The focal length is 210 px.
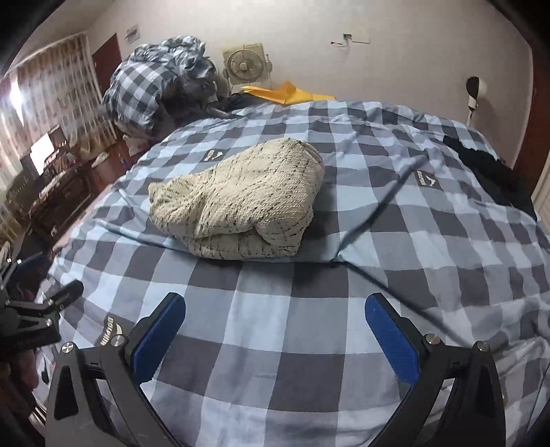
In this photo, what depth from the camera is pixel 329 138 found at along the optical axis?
0.584 meters

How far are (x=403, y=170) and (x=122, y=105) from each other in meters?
1.725

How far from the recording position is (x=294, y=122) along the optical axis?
68.2 centimetres

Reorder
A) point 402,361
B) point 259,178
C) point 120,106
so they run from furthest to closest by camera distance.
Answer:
point 120,106, point 259,178, point 402,361

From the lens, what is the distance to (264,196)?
0.245 m

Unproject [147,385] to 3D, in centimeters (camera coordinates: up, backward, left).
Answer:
(-20.7, -19.4, 17.5)

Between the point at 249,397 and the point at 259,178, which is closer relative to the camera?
the point at 249,397

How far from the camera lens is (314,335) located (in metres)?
0.241

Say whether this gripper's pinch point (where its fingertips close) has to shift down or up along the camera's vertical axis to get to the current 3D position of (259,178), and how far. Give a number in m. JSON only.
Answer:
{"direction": "up", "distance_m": 0.113}

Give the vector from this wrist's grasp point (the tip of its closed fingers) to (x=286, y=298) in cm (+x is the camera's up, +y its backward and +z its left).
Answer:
(-5.0, -14.9, -1.4)

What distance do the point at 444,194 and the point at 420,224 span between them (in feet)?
0.543

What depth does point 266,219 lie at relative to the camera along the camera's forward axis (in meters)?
0.236

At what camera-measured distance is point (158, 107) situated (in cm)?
111.9

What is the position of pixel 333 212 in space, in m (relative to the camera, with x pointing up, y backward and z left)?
(0.038, -0.363, -0.103)

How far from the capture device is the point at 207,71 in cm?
110.3

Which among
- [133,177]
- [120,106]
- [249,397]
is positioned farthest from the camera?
[120,106]

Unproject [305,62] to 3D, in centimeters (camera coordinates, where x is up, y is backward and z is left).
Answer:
(154.6, -143.4, -27.1)

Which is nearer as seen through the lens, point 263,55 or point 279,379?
point 279,379

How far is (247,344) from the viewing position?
24.0cm

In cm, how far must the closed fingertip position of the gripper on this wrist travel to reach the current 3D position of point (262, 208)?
12.7

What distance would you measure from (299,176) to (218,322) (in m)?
0.228

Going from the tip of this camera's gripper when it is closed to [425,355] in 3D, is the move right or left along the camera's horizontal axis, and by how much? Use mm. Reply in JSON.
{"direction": "right", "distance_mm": 57}

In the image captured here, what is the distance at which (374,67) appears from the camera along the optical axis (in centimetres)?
131.7

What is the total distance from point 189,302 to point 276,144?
10.90 inches

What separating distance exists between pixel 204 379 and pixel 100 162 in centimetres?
240.1

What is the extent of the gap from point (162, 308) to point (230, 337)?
18.3cm

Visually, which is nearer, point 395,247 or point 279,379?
point 279,379
